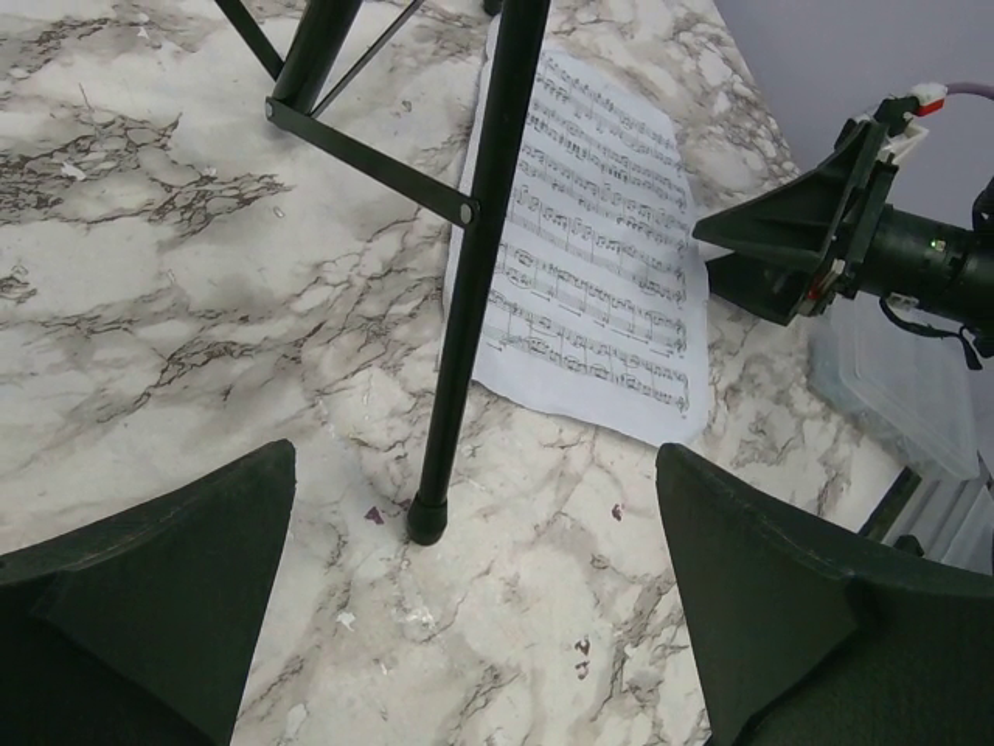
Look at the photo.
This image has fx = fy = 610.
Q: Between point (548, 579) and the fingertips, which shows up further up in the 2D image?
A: In the 2D image, the fingertips appear further up.
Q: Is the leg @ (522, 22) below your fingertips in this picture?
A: No.
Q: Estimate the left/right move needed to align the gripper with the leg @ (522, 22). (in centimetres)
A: Looks like 1.2 cm right.
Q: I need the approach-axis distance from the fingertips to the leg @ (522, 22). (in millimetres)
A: Around 102 mm to go.
